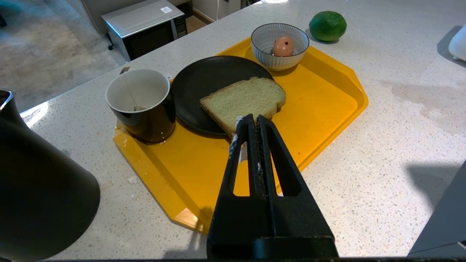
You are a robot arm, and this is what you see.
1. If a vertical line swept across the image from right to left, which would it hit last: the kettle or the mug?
the kettle
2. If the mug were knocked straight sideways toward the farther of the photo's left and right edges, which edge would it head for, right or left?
right
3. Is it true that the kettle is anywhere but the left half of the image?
no
